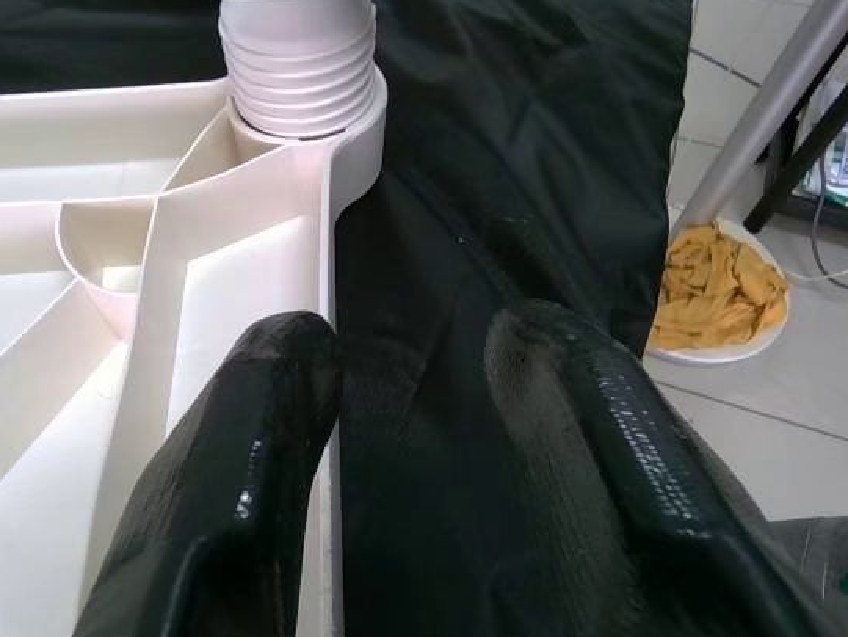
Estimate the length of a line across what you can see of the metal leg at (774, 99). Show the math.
Actual span ≈ 4.5 cm
Opposite edges: (758, 89), (791, 110)
Span in the image = sqrt((791 - 758)^2 + (110 - 89)^2) = 39 px
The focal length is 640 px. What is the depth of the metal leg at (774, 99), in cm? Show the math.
Depth = focal length * actual span / span in the image = 640 * 4.5 / 39 = 73.8 cm
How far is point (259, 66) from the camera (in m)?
0.20
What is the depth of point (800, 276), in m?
0.92
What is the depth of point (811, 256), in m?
0.93
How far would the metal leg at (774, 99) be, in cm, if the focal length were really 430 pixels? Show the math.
Depth = focal length * actual span / span in the image = 430 * 4.5 / 39 = 49.6 cm
